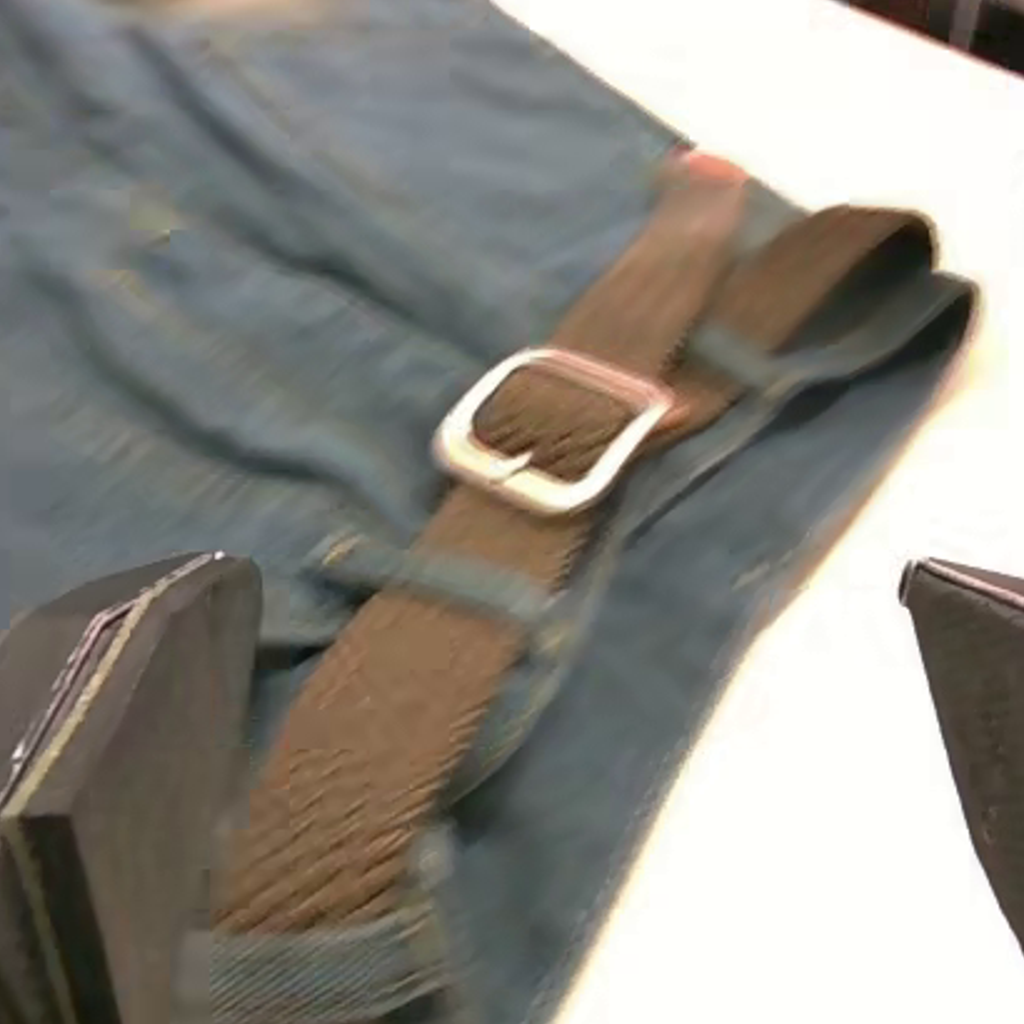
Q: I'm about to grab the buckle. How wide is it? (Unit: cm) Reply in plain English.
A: The buckle is approximately 4.5 cm in width.
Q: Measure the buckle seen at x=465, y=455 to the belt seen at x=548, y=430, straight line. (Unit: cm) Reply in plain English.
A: The distance separating the buckle seen at x=465, y=455 and the belt seen at x=548, y=430 is roughly 2.3 cm.
